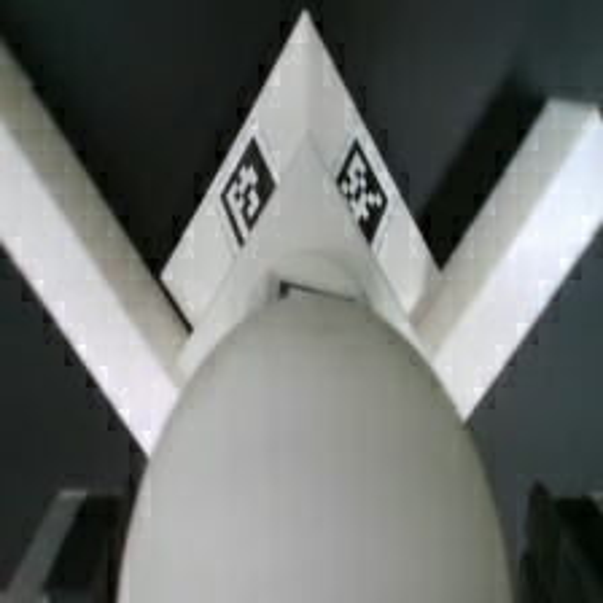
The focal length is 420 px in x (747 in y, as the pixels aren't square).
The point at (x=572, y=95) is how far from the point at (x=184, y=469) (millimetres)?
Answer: 195
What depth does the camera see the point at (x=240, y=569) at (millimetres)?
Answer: 57
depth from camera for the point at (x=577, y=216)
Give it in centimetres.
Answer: 16.6
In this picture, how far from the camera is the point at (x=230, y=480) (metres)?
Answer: 0.061
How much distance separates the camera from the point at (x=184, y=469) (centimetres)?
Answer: 6.4
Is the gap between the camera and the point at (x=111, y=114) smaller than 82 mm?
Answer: No
